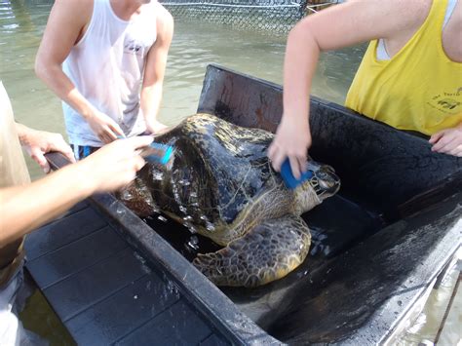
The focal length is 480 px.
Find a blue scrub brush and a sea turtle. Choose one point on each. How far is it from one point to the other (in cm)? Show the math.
Blue scrub brush: pixel (290, 176), depth ≈ 130.3 cm
Sea turtle: pixel (232, 200), depth ≈ 130.8 cm
Offset in the image plane ≈ 17.3 cm
Depth offset = 130.8 - 130.3 = 0.5 cm
Total distance = √(offset in the image plane² + depth offset²) = √(17.3² + 0.5²) = 17.3 cm
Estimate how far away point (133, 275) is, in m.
0.982
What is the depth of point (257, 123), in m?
1.634
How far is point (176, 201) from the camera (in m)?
1.367
